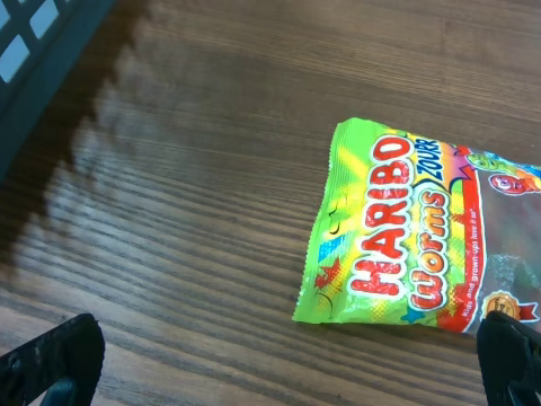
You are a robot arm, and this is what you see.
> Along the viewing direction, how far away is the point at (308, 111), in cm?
The point at (308, 111) sits about 26.3cm away.
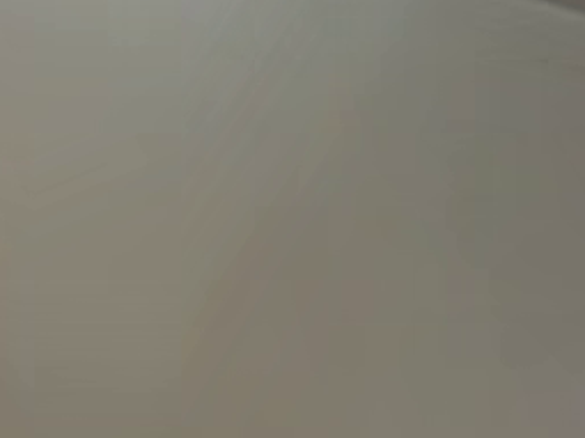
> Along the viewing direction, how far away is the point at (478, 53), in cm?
The point at (478, 53) sits about 56.7cm away.
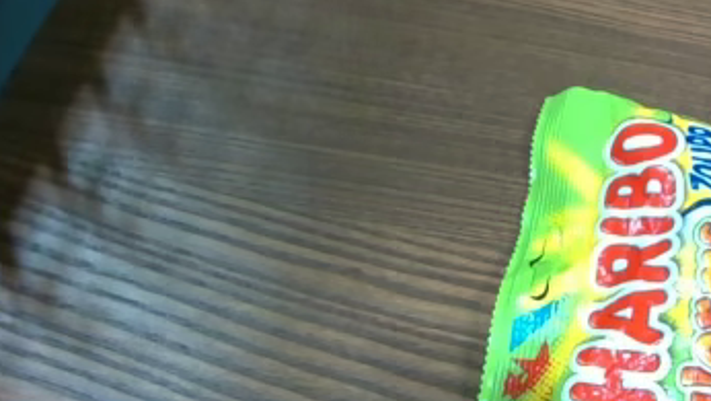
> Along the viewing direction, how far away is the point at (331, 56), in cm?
The point at (331, 56) sits about 27.0cm away.
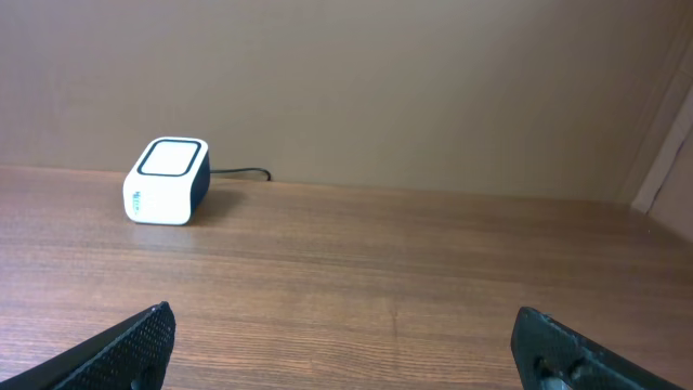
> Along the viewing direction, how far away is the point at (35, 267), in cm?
The point at (35, 267) sits about 38.7cm away.
